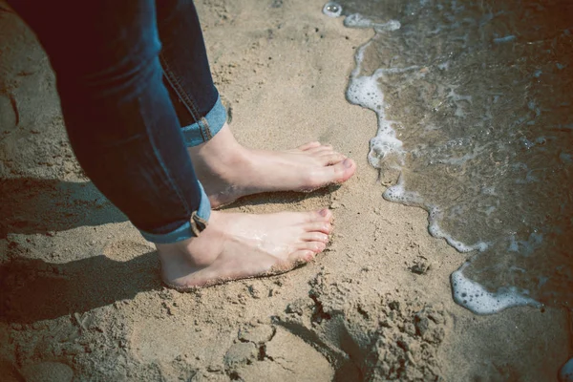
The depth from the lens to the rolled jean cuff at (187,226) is 92.5 centimeters.
